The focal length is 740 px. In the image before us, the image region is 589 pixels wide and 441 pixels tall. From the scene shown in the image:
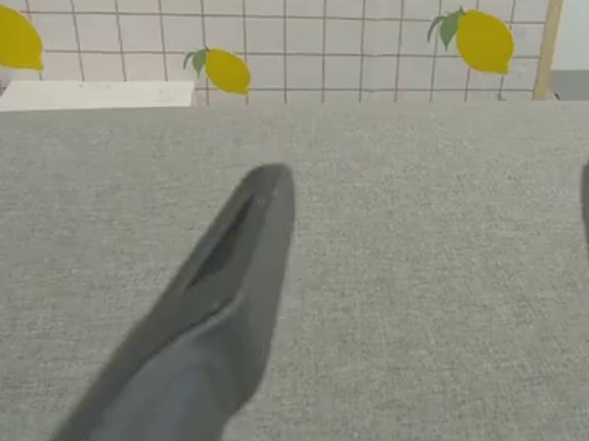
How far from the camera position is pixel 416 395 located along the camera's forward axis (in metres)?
0.26

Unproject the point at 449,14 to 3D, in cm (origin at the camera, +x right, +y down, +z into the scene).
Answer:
(19.9, -27.0, 91.9)

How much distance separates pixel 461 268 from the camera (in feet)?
1.02

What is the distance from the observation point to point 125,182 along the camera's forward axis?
1.224 feet

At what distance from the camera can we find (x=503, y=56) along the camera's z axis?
0.95 meters

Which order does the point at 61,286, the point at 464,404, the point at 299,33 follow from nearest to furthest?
the point at 464,404 → the point at 61,286 → the point at 299,33

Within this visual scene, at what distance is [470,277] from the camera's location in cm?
30.6

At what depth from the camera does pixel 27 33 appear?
93.0cm

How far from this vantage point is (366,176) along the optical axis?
373 millimetres

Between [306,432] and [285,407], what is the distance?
0.040 feet

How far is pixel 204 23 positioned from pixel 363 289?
2.279 ft

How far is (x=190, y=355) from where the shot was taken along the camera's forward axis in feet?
0.27

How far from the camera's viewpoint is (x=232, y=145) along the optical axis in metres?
0.41

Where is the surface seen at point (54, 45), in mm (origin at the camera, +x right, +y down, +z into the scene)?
(-292, -218, 939)

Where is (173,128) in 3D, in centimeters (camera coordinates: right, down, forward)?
(-6.7, -5.3, 42.8)

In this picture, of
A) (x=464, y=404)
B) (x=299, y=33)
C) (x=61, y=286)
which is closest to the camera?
(x=464, y=404)

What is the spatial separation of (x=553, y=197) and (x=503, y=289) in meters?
0.08

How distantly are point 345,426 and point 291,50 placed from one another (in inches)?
29.62

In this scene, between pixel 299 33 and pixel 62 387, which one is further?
pixel 299 33

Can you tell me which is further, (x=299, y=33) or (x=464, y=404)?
(x=299, y=33)

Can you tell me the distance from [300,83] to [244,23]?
0.10m

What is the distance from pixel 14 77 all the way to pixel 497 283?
2.679ft

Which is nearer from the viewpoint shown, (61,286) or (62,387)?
(62,387)
